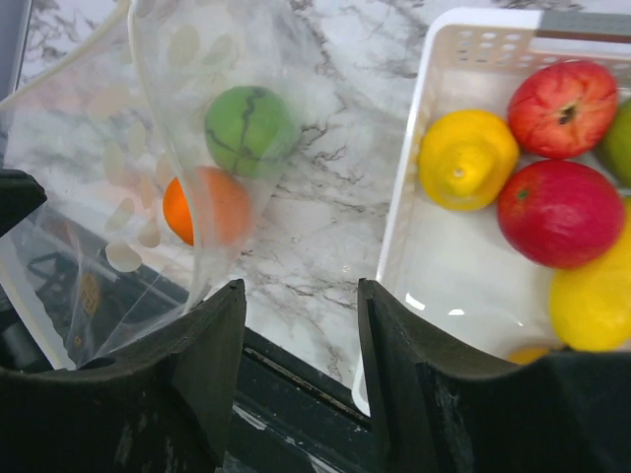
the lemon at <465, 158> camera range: 24.9 centimetres
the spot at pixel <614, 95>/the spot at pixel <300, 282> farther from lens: the spot at pixel <300, 282>
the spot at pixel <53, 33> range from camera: 44.7 centimetres
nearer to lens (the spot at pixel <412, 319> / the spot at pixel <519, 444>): the spot at pixel <519, 444>
